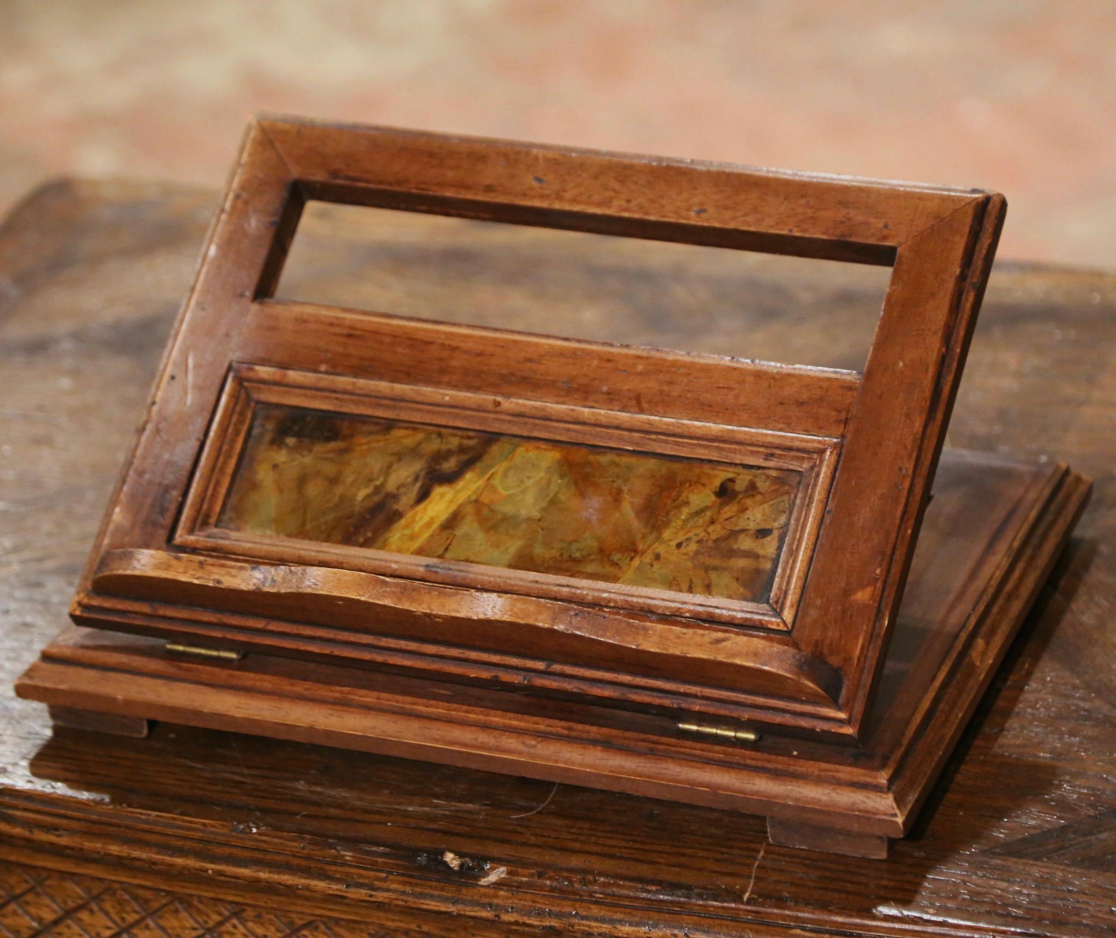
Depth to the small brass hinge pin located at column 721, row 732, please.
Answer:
68.8cm
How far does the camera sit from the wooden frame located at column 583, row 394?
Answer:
71.6cm
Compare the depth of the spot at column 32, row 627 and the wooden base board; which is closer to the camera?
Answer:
The wooden base board
